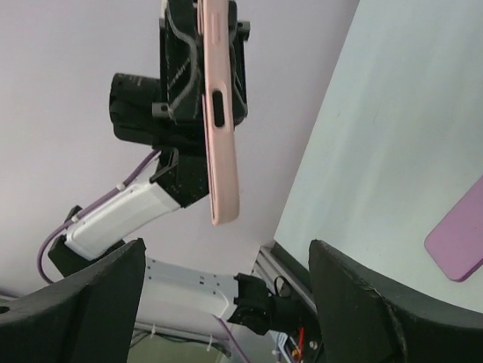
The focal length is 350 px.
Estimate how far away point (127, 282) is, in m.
0.12
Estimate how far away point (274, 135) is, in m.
0.89
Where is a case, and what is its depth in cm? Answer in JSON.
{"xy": [218, 104], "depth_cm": 17.0}
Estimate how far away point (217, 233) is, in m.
0.92
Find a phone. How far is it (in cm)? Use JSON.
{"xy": [472, 229], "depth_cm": 37.3}
